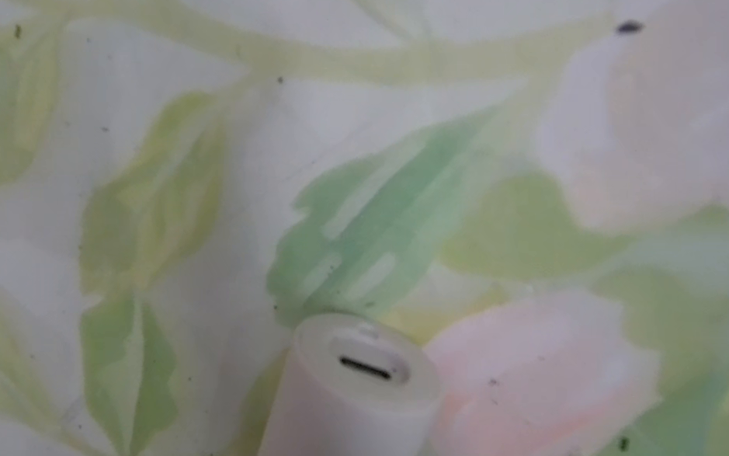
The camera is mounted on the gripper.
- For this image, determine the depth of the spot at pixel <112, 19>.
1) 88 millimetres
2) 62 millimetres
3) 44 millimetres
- 1
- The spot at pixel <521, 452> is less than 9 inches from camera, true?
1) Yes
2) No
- 1
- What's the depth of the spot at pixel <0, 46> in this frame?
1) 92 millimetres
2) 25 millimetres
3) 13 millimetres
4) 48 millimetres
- 1
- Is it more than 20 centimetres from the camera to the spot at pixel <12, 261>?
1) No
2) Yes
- 1
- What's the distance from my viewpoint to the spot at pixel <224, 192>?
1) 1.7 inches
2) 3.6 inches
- 2
